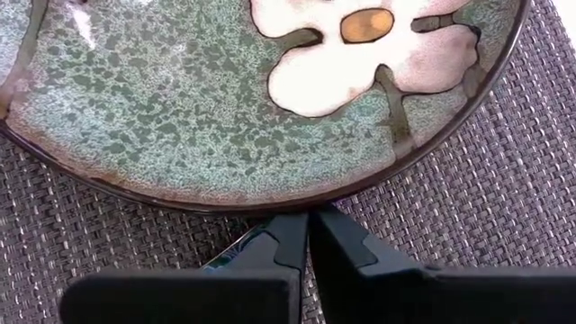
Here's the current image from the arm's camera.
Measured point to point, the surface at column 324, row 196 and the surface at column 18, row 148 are 11.6 cm apart.
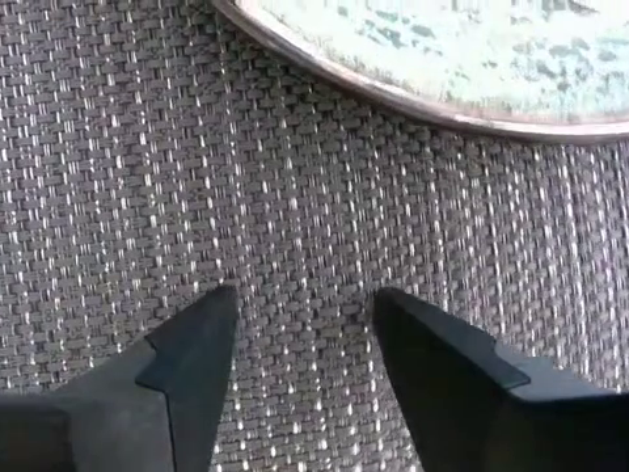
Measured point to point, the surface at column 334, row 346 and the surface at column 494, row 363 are 5.3 cm apart.
